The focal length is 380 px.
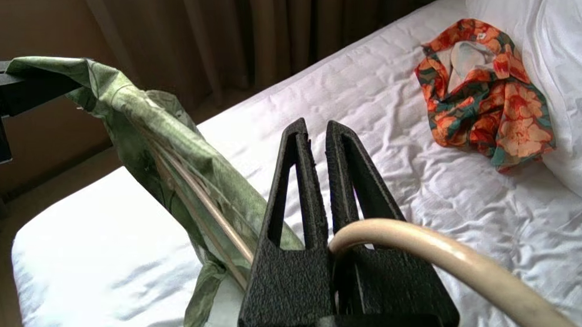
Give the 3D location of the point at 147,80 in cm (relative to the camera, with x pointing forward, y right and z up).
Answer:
(179.8, -69.9, 40.7)

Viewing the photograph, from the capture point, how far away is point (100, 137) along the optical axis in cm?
179.4

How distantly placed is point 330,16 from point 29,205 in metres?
1.587

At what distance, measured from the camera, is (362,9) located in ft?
6.185

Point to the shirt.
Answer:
(160, 128)

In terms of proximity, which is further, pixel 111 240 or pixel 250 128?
pixel 250 128

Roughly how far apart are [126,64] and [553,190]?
160.3cm

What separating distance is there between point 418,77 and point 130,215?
0.790m

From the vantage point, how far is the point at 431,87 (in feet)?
3.159

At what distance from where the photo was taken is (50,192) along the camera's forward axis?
1678 mm

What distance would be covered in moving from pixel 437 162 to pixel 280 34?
1088 millimetres

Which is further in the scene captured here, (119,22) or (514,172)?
(119,22)

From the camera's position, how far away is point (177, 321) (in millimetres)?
681

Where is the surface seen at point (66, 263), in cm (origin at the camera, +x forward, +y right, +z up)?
(75.0, -44.8, -20.0)

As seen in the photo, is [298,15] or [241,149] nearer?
[241,149]

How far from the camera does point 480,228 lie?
767mm

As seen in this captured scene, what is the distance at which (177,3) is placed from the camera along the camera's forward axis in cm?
160.5

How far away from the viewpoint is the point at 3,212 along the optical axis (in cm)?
154.9
